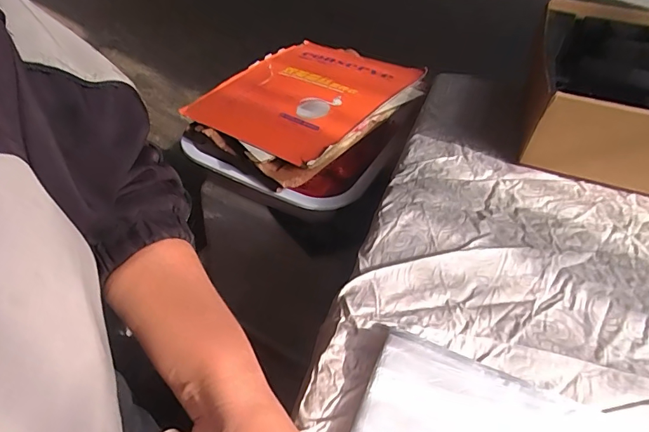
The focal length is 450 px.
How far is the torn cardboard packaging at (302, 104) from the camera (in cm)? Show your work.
Opposite edges: (179, 111), (424, 69)
Real size ≈ 38.4 cm
Apparent size = √((424 − 179)² + (111 − 69)²) = 249 px
Distance from the camera = focal length × real size ÷ apparent size = 450 × 38.4 ÷ 249 = 69.4 cm
